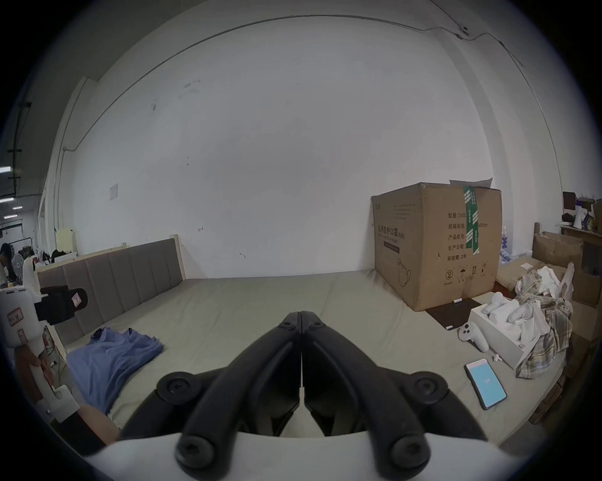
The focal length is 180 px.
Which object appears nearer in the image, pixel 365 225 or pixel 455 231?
pixel 455 231

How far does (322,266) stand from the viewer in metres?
1.210

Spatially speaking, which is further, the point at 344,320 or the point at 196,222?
the point at 196,222

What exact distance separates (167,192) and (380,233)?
1.685 meters

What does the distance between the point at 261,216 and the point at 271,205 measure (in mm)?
98

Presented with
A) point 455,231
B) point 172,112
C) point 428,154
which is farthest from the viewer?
point 172,112

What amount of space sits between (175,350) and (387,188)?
143.2 cm

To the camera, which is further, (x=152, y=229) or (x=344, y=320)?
(x=152, y=229)

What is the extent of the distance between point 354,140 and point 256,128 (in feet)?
2.294

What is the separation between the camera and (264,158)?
1.135 m

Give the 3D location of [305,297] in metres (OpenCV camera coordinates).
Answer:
(0.021, 0.281, 0.846)

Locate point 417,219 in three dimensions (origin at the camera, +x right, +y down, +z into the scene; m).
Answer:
(0.440, -0.080, 0.578)

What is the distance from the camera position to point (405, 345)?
418mm

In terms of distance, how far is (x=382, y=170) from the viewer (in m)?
1.080

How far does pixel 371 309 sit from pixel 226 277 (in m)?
1.061

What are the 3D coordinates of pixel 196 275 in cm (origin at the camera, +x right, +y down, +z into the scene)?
(-86.3, 29.0, 129.8)

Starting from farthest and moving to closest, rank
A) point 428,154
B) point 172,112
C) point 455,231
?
point 172,112, point 428,154, point 455,231

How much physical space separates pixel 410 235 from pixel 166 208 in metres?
1.730

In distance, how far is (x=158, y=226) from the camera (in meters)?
1.268

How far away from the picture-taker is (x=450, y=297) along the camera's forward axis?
55.5cm

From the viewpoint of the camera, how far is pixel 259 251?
1230mm

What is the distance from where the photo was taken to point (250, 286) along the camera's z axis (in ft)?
3.460

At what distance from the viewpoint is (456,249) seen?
0.527 m
